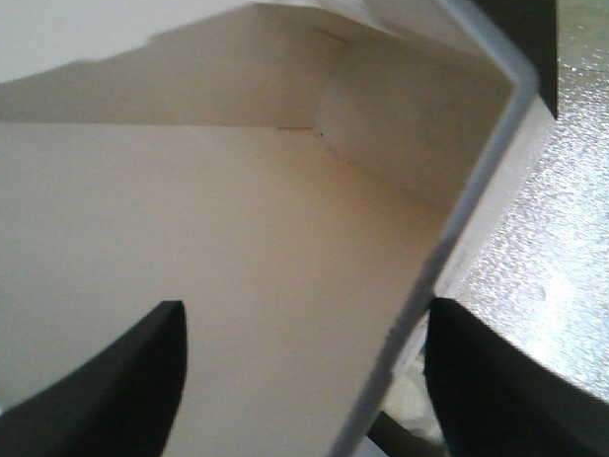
- Tell me how far into the scene the spot at pixel <120, 325> sits, measured from the camera.
- 208 mm.
- Distance between the spot at pixel <462, 412> and the spot at pixel <172, 229> please
- 251 mm.
- How far from the camera would you say the spot at pixel <400, 177> is?
- 558 mm.
- Distance to the spot at pixel <172, 229> exceeds distance to the spot at pixel <462, 412> by how much?
- 219 mm.
- For the log: distance between the spot at pixel <468, 239> and the spot at pixel <487, 38>?
- 42 mm.
